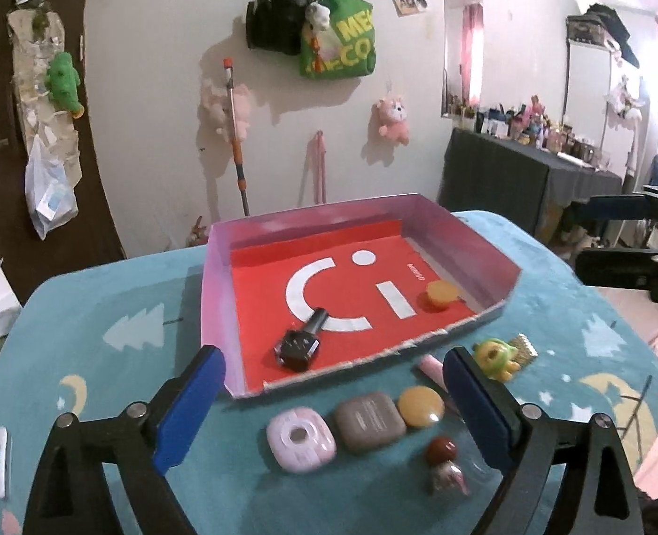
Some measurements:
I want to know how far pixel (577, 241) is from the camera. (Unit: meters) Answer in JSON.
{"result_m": 1.557}

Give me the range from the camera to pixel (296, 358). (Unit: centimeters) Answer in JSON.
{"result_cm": 24.1}

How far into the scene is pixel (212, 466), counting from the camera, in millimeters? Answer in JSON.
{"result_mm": 175}

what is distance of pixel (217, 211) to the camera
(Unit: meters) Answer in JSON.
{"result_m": 1.308}

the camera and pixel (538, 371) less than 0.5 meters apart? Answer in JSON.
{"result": true}

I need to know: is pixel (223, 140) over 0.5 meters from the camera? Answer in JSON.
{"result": true}

